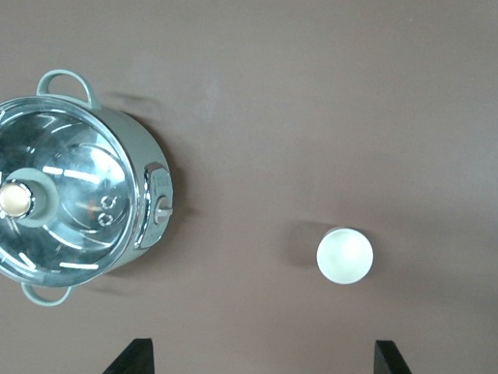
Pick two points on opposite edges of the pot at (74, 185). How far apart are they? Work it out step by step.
Real size: about 24.2 cm
Edge pixels: (5, 102), (112, 268)
Size in pixels = sqrt((112 - 5)^2 + (268 - 102)^2) = 197 px
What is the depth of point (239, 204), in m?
0.597
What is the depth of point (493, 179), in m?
0.572
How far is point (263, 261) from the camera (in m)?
0.608
